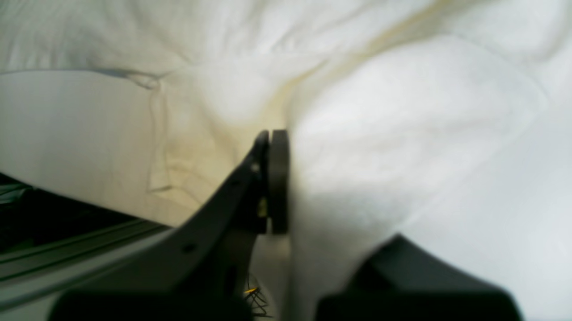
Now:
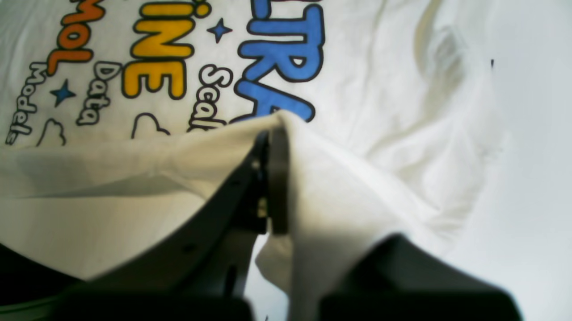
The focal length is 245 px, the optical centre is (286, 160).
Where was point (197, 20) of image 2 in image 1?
out of view
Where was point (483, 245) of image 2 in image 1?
out of view
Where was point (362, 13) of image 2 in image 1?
out of view
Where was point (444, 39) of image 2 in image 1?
out of view
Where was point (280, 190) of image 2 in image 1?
on the gripper
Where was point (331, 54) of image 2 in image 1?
out of view
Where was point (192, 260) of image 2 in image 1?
on the gripper
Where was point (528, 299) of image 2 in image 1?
out of view
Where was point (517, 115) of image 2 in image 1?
out of view
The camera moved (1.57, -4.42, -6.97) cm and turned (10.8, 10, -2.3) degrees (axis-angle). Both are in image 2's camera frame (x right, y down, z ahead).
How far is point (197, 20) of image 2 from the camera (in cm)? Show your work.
Match in image 1: out of view, so can't triangulate
Depth by eye ≈ 24.3 cm
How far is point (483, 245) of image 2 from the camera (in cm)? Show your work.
Match in image 1: out of view, so can't triangulate
Depth by eye ≈ 16.2 cm
